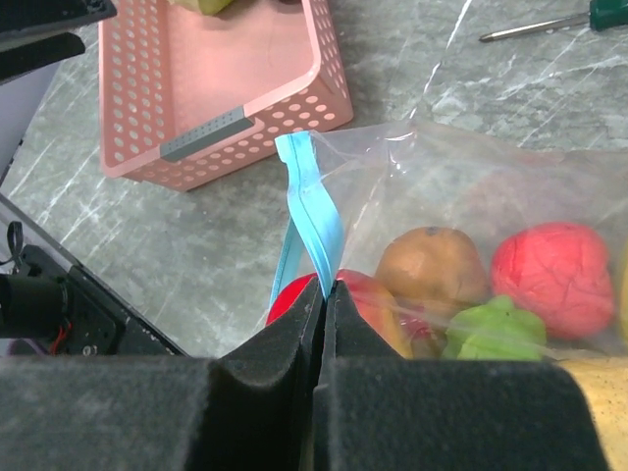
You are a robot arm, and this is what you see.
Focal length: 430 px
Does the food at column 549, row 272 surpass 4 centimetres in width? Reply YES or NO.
YES
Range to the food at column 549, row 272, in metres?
Roughly 0.227 metres.
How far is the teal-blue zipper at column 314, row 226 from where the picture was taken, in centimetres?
12.8 centimetres or so.
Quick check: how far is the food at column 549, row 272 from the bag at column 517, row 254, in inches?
Around 0.8 inches, point to point.
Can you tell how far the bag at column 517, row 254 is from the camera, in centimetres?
Close to 24.2 centimetres.
